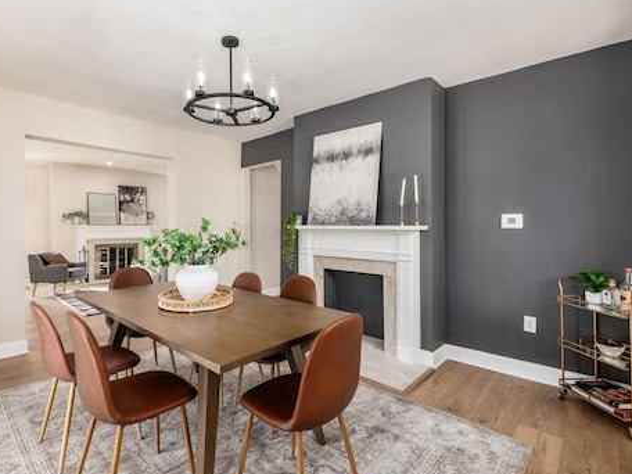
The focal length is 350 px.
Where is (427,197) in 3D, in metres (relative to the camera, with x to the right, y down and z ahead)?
(0.94, -0.35, 3.22)

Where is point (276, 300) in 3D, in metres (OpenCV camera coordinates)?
(-0.28, 0.42, 2.30)

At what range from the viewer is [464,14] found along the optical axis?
7.42 ft

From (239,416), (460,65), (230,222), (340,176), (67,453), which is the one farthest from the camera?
(230,222)

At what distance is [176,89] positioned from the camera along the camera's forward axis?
10.1 feet

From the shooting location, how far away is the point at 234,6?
195cm

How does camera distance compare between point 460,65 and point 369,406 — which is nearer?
point 369,406

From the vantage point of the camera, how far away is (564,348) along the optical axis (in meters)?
2.91

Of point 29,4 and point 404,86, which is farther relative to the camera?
point 404,86

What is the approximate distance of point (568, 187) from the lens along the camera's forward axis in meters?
2.93

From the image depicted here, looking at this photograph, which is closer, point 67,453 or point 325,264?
point 67,453

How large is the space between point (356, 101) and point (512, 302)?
229 cm

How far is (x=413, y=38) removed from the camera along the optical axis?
2490 millimetres

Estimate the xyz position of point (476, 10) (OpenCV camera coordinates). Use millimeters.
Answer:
(924, -1349, 2227)

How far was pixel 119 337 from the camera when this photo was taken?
223 cm

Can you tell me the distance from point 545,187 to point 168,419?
127 inches

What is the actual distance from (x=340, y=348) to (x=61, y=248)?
7.58 metres

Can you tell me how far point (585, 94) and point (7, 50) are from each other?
4.23 metres

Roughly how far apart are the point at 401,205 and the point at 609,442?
197 centimetres

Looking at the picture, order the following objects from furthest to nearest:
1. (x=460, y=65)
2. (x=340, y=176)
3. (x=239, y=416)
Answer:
(x=340, y=176), (x=460, y=65), (x=239, y=416)

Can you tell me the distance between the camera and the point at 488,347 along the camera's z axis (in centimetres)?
325

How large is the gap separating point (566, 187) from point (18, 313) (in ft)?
15.8

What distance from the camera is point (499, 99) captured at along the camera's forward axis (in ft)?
10.4
